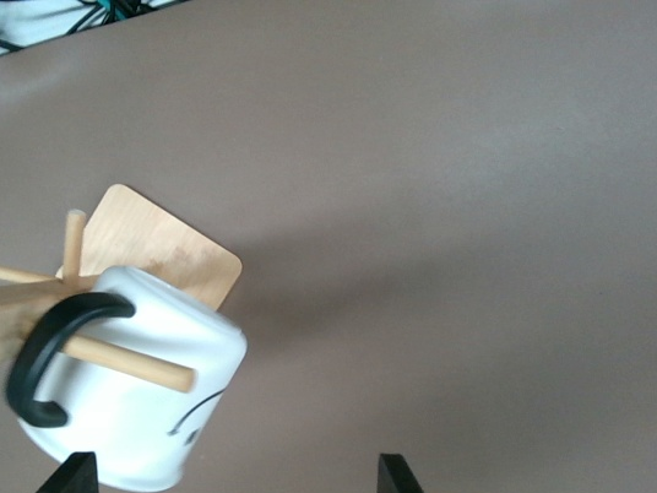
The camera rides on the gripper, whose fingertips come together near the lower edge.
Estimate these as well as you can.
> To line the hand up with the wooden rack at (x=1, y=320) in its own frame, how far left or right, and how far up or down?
Move the gripper 97 millimetres to the left and 51 millimetres up.
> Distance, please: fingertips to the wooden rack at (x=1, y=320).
About 113 millimetres from the wooden rack at (x=1, y=320).
